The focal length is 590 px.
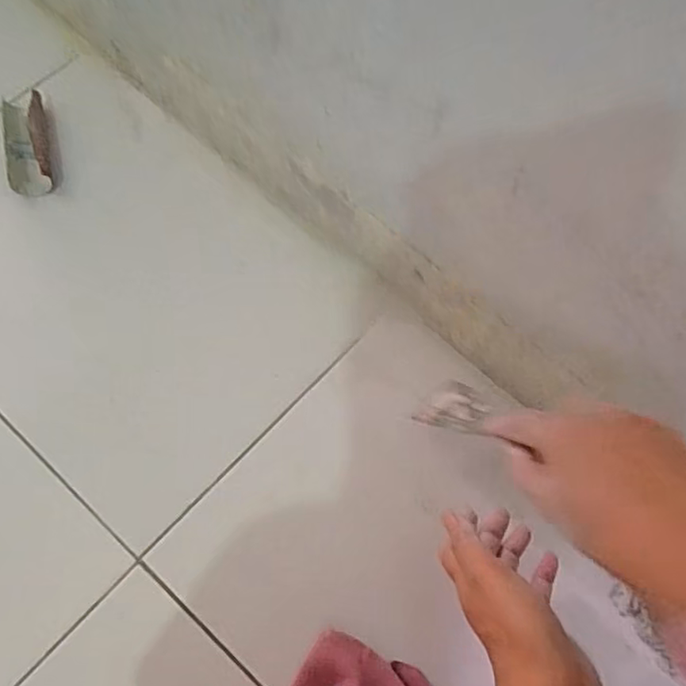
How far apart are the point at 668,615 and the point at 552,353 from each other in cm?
19.2

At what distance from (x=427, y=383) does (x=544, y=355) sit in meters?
0.099

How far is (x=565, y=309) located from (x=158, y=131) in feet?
1.335

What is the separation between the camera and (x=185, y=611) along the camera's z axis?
0.405 metres

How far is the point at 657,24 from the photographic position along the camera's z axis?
9.11 inches

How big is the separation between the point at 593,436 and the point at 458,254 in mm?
165

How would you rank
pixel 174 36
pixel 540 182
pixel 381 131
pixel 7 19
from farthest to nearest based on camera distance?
pixel 7 19 → pixel 174 36 → pixel 381 131 → pixel 540 182

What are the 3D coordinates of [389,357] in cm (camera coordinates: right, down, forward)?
(3.8, 1.3, 49.0)

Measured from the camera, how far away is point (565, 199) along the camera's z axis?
317 millimetres

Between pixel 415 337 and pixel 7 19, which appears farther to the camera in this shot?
pixel 7 19

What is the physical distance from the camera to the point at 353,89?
0.378 m

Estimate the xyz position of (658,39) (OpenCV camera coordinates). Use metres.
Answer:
(0.113, -0.108, 0.234)

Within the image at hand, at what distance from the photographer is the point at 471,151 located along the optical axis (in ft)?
1.116

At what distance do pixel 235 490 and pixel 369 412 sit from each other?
12.3cm

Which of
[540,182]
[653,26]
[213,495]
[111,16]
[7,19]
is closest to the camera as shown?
[653,26]

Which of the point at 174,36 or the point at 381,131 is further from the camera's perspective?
the point at 174,36

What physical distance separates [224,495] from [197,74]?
33.8 centimetres

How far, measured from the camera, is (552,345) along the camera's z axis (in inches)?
16.21

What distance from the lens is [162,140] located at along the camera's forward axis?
1.861ft

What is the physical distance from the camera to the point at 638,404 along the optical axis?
0.389m

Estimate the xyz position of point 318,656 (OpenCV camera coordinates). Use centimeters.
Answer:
(-1.7, 21.3, 38.5)

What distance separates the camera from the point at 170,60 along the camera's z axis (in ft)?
1.690

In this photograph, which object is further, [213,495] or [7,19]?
[7,19]
